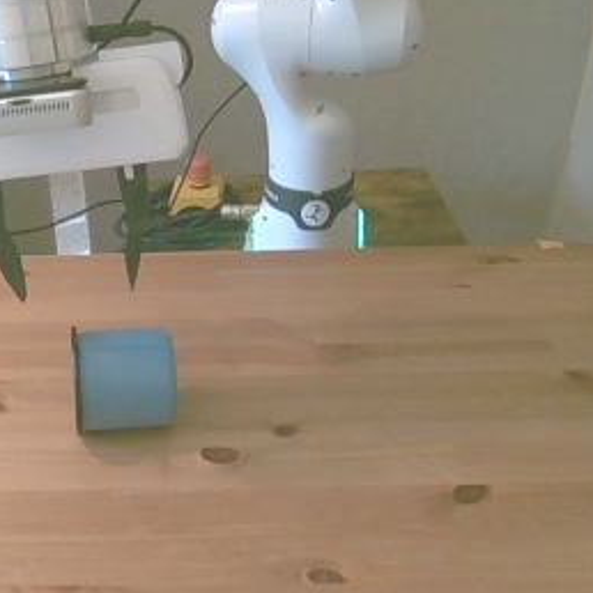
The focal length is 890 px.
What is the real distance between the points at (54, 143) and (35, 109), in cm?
2.6
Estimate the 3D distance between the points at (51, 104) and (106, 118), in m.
0.039
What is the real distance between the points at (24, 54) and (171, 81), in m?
0.100
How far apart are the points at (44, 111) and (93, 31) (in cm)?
6.4
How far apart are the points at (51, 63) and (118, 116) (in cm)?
5.7
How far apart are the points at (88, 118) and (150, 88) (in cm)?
4.8
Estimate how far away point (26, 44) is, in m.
0.577
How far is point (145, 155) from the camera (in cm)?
63.1
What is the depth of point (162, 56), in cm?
61.1
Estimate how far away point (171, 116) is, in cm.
61.7
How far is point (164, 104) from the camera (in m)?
0.614
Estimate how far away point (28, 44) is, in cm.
57.7
